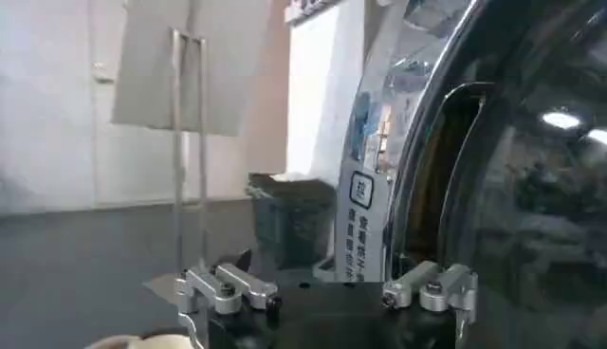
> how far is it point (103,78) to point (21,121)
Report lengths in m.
Somewhere around 0.68 m.
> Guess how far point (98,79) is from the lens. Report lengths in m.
2.59 m.
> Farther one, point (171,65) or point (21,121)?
Point (21,121) is the farther one.
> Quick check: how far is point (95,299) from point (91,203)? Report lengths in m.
That's roughly 1.85 m.
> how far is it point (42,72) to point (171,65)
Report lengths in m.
2.03 m or so.
